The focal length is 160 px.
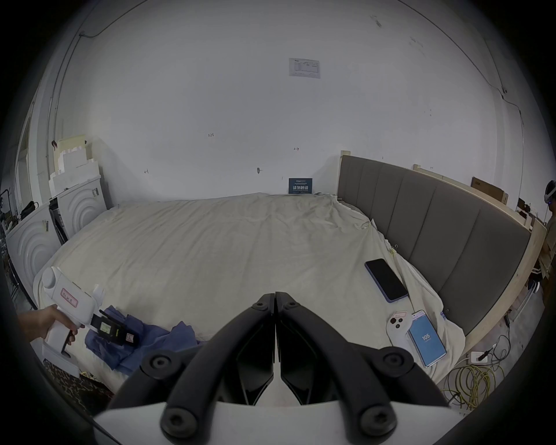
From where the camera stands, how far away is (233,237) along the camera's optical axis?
642mm

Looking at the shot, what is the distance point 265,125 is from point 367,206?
2.764 feet

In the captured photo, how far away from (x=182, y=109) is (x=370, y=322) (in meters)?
1.539

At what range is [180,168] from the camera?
3.577 ft

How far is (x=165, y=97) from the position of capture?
2.683 feet

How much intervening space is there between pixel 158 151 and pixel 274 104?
3.176 feet

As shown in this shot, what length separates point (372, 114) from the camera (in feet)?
3.170

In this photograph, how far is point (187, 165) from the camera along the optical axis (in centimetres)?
108.6

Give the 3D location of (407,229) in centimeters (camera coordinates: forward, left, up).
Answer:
(44.4, -43.8, -2.1)

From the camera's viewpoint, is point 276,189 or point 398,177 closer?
point 398,177

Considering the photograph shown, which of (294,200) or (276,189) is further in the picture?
(276,189)

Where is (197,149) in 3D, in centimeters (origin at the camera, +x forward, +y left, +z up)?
(104.1, 59.4, 54.4)

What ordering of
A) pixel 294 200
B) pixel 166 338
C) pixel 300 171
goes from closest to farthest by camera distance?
pixel 166 338
pixel 294 200
pixel 300 171

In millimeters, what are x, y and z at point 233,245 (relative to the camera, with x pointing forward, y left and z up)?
(592, 167, -83)

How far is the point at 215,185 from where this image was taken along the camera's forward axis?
1171 mm

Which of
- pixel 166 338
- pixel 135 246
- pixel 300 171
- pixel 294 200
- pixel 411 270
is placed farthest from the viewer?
pixel 300 171

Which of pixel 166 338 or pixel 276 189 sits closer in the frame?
pixel 166 338

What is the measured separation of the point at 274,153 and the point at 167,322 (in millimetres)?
1114

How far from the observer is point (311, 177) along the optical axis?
118.6 centimetres

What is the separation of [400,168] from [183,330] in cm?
83.0

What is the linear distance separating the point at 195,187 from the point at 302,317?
1.315m

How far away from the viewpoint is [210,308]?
352 millimetres

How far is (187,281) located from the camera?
42.1 cm
